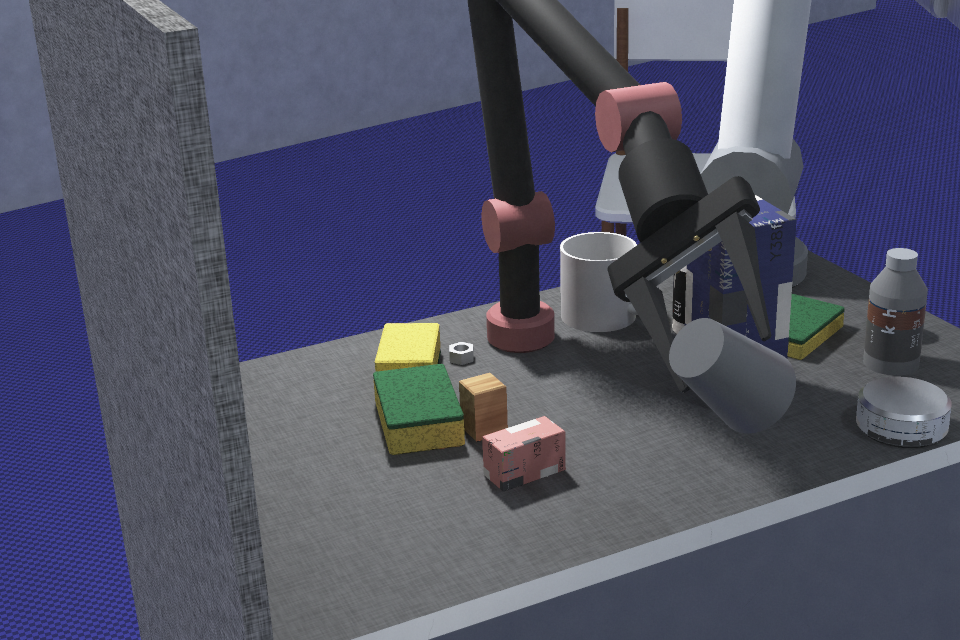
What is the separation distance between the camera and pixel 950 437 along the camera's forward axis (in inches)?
51.14

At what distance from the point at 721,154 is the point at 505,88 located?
290mm

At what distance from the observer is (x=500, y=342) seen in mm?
1491

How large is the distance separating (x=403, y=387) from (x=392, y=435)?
0.245ft

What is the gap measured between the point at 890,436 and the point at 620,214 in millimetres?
1797

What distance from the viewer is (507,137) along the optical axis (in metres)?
1.427

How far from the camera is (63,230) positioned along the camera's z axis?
171.20 inches

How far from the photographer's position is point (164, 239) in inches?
36.66

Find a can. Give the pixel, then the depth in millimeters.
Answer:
(903, 412), 1275 millimeters

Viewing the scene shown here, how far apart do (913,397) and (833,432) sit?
81 millimetres

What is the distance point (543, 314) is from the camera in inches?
58.90

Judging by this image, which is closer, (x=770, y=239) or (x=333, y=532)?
(x=333, y=532)

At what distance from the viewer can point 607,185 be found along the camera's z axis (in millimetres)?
3196

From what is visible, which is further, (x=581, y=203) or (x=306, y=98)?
(x=306, y=98)

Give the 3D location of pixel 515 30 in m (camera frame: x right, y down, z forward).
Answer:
(0.141, -1.151, 5.473)

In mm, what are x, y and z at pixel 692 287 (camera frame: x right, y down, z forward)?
(210, -32, 1360)

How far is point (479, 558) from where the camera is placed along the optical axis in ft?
3.771

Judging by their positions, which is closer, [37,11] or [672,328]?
[37,11]
